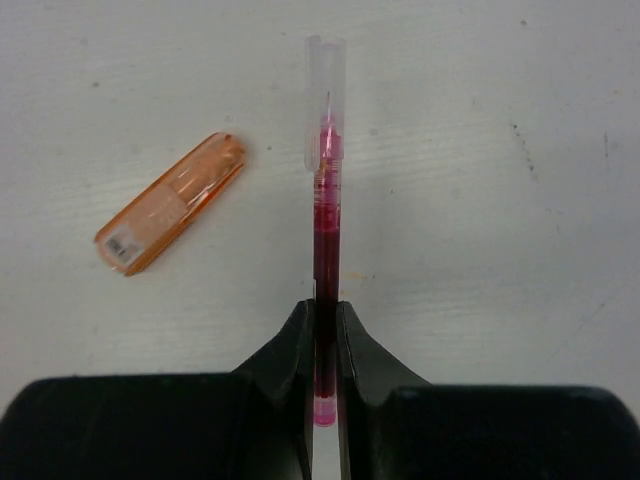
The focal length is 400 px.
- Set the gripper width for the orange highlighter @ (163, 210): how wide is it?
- Approx. 24 millimeters.
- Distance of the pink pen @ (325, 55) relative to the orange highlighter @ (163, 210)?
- Approx. 104 millimeters.
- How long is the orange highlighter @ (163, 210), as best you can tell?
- Approx. 85 millimeters.
